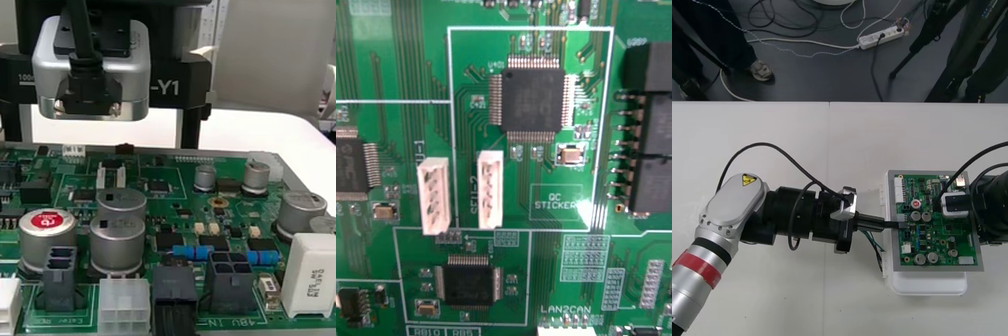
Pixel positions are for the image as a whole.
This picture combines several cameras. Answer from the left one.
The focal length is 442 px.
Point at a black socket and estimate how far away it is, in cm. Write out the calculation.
Position in the image: (172, 280)
Opposite edges: (151, 284), (194, 284)
Apparent span = 194 - 151 = 43 px
Real span ≈ 1.2 cm
Depth = focal length · real span / apparent span = 442 · 1.2 / 43 = 12.3 cm
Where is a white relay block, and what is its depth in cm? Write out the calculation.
Position in the image: (313, 273)
Opposite edges: (305, 313), (323, 234)
Apparent span = √((323 - 305)² + (313 - 234)²) = 81 px
Real span ≈ 2.4 cm
Depth = focal length · real span / apparent span = 442 · 2.4 / 81 = 13.1 cm
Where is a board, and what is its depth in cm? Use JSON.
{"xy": [228, 224], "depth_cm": 17.8}
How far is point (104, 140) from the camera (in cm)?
66.0
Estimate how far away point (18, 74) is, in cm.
22.1
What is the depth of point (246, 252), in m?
0.153
